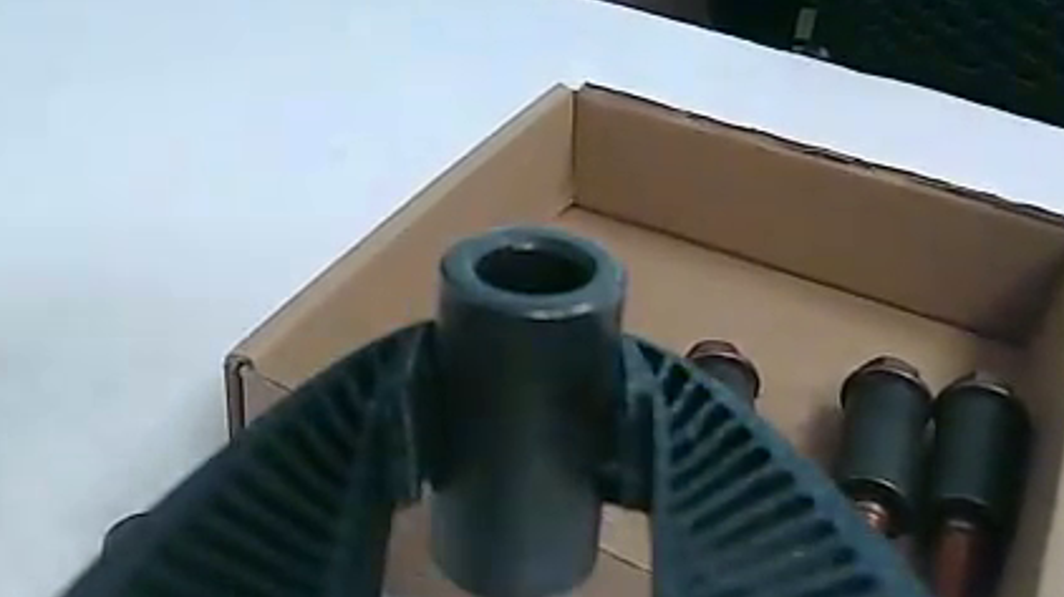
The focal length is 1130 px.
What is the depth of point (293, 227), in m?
0.333
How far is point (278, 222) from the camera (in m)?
0.335
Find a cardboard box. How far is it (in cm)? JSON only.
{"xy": [815, 210], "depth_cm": 31.4}
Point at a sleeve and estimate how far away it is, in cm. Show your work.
Position in the image: (528, 331)
Endpoints: (437, 407), (618, 422)
Span in pixels = sqrt((618 - 437)^2 + (422 - 407)^2) = 182 px
Real span: about 1.9 cm
Depth = focal length * real span / span in pixels = 1130 * 1.9 / 182 = 11.8 cm
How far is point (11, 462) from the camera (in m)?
0.250
